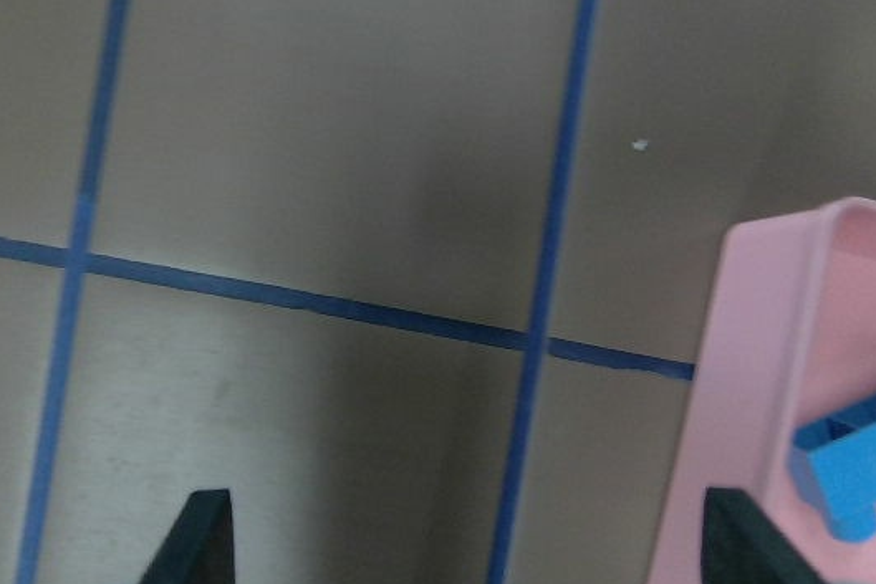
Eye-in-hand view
tool tip to the blue block: 32 centimetres
